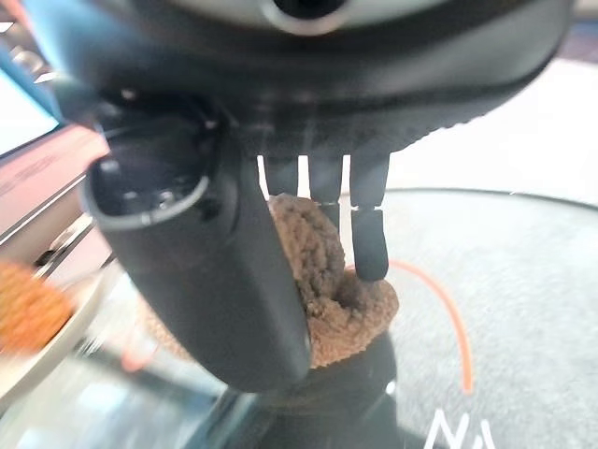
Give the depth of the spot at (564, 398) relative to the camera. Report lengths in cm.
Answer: 9.9 cm
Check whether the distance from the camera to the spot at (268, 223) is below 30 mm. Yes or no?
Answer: no
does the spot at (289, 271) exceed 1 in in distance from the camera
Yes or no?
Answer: yes
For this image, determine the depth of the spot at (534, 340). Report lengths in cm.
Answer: 11.6 cm
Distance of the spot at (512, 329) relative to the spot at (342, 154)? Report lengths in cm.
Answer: 11.7 cm
